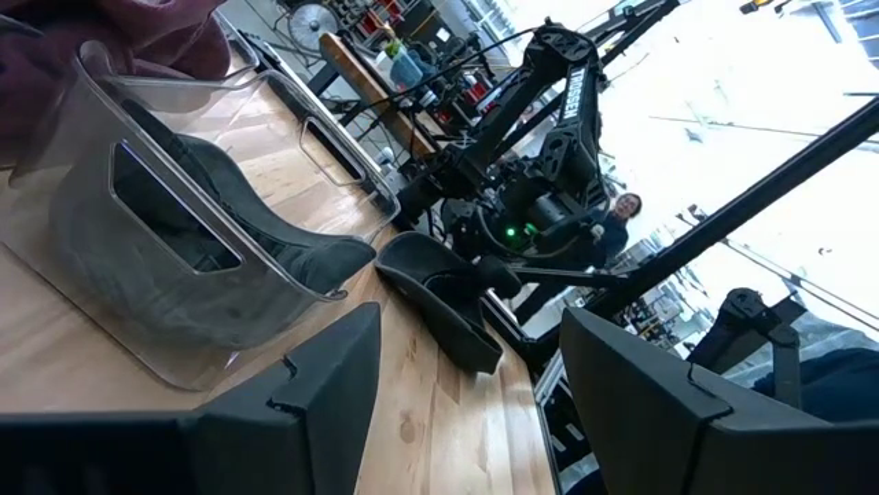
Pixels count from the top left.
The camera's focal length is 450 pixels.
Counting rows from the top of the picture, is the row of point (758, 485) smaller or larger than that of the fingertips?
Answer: larger
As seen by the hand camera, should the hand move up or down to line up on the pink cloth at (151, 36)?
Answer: up
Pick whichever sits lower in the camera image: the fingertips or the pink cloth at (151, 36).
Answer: the fingertips
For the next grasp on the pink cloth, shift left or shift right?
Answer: left
